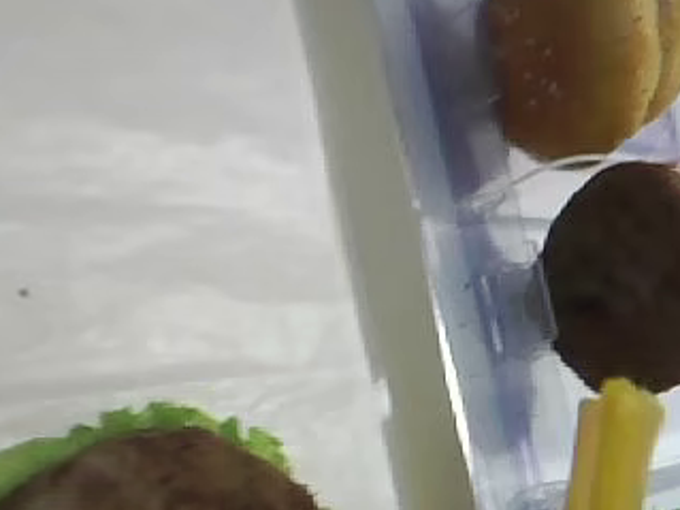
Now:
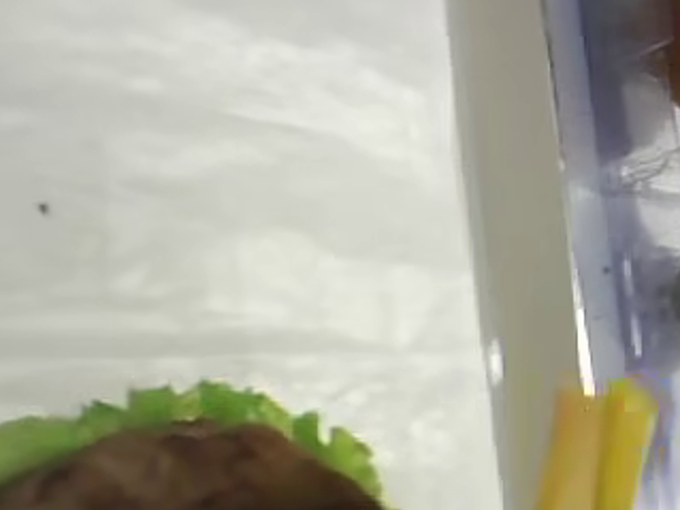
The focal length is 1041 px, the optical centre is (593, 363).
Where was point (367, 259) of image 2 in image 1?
[268, 299]
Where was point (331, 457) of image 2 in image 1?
[250, 447]
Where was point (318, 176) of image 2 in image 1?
[222, 241]
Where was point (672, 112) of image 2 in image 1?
[508, 151]
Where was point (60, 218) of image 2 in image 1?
[36, 299]
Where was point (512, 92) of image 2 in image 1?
[370, 157]
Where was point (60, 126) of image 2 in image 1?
[25, 231]
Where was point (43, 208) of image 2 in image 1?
[23, 292]
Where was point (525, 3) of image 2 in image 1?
[373, 87]
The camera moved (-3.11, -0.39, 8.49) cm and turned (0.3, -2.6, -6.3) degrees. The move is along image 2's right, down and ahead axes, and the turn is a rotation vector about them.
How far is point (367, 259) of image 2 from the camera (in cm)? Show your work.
In image 1: (268, 299)
Lens distortion: small
With the camera's turn undone = (268, 299) rotated by (-0.3, 2.6, 6.3) degrees = (328, 273)
Shift in x = 328 - 367 = -39 px
Pixels from centre = 328 - 593 = -265 px
Depth = (focal length * move right - pixels from centre * move ahead) / shift = (1041 * (-3.11) - (-265) * 8.49) / (-39) = (-3237.51 - (-2249.85)) / (-39) = -987.66 / (-39) = 25.3 cm
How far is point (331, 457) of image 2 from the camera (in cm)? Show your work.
In image 1: (250, 447)
Lens distortion: small
With the camera's turn undone = (250, 447) rotated by (-0.3, 2.6, 6.3) degrees = (294, 416)
Shift in y = 416 - 457 = -41 px
Pixels from centre = 416 - 363 = 53 px
Depth = (focal length * move down - pixels from centre * move ahead) / shift = (1041 * (-0.39) - 53 * 8.49) / (-41) = (-405.99 - 449.97) / (-41) = -855.96 / (-41) = 20.9 cm
